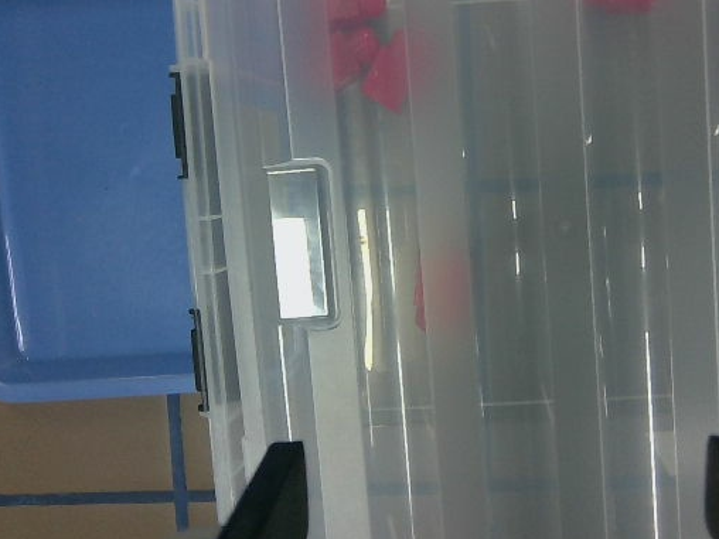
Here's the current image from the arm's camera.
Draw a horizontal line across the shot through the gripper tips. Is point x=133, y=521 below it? Yes.
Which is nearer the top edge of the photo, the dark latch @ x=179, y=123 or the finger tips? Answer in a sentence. The dark latch @ x=179, y=123 is nearer the top of the photo than the finger tips.
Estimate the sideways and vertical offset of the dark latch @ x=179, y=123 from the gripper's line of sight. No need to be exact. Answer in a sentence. Move 14 cm to the left and 8 cm up to align with the dark latch @ x=179, y=123.
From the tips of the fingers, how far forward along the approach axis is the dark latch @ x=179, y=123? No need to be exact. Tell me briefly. 15 cm along the approach axis.
